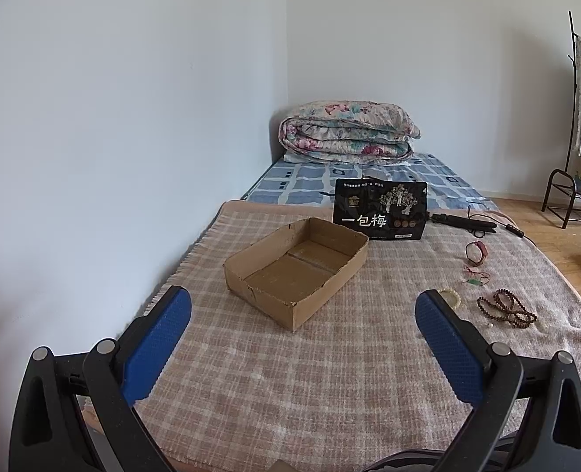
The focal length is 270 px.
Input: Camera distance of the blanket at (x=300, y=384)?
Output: The blanket at (x=300, y=384) has a depth from the camera of 335 millimetres.
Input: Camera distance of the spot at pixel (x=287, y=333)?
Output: The spot at pixel (x=287, y=333) has a depth from the camera of 416 millimetres.
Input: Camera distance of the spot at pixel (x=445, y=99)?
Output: The spot at pixel (x=445, y=99) has a depth from the camera of 1496 millimetres.
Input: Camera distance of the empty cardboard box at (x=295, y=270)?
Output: The empty cardboard box at (x=295, y=270) has a depth from the camera of 559 millimetres.
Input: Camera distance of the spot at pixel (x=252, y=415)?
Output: The spot at pixel (x=252, y=415) has a depth from the camera of 290 millimetres.
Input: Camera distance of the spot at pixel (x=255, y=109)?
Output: The spot at pixel (x=255, y=109) has a depth from the camera of 1053 millimetres.
